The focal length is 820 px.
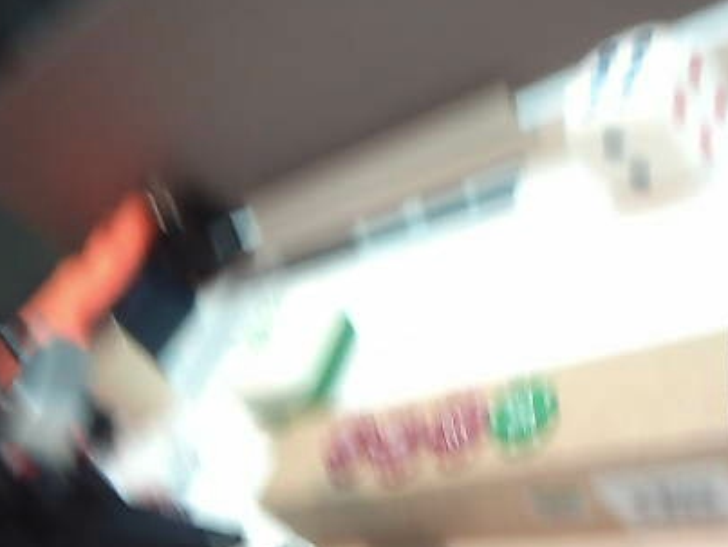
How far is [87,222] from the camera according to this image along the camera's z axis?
1133 mm

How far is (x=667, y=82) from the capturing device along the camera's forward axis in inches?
20.46

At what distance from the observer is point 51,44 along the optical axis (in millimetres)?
881

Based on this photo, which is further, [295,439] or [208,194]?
[208,194]

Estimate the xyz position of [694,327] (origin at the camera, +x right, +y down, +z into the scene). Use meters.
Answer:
(0.188, 0.031, 0.468)

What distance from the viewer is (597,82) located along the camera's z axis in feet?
1.896

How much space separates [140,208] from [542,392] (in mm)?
764

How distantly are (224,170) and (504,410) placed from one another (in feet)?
2.019

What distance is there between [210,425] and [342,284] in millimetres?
184

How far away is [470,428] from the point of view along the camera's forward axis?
0.426 meters

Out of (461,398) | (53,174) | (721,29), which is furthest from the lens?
(53,174)

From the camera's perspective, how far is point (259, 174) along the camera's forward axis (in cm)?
94.4

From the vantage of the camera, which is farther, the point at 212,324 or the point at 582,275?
the point at 212,324

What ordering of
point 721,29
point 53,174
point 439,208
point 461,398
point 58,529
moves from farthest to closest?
point 53,174 > point 439,208 > point 721,29 > point 461,398 > point 58,529

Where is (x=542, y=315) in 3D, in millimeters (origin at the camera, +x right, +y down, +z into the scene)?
(123, 29, 568)

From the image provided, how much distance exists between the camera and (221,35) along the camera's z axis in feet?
2.619

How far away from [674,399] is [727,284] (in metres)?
0.150

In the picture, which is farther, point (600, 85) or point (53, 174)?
point (53, 174)

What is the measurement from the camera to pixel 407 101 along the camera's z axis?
2.603ft

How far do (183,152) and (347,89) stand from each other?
0.250 m

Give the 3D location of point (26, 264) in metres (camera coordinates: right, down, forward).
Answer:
(-0.914, -0.025, 2.239)

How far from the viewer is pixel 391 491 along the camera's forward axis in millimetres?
438

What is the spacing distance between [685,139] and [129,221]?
2.376 feet
